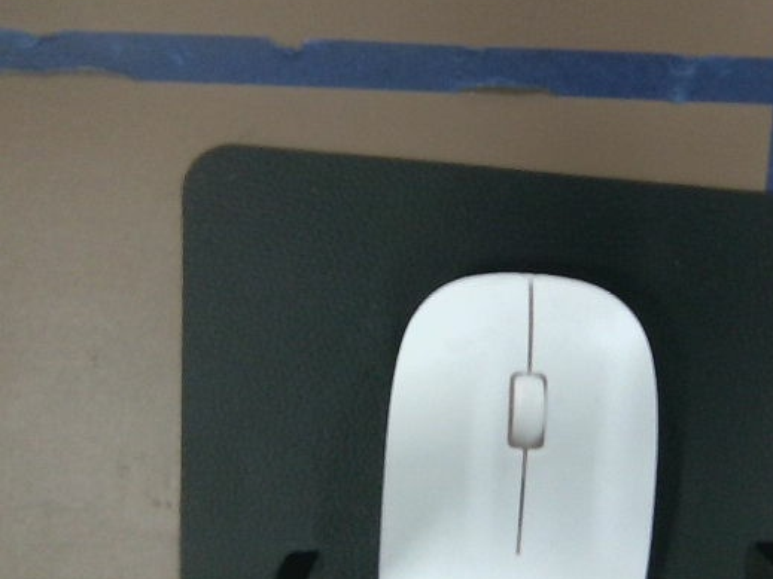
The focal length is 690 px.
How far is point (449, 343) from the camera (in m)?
0.143
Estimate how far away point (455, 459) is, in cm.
14.3
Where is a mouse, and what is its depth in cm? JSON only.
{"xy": [522, 448], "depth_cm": 14.3}
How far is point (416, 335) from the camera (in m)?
0.144
